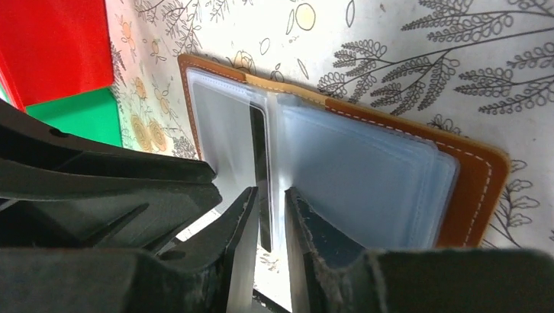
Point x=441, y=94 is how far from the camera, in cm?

9.1 cm.

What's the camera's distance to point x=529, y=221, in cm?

8.6 cm.

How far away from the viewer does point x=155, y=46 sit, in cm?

20.9 cm.

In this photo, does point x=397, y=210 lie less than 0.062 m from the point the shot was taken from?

No.

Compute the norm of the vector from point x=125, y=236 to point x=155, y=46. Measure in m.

0.121 m.

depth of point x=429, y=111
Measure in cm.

9.5 cm.

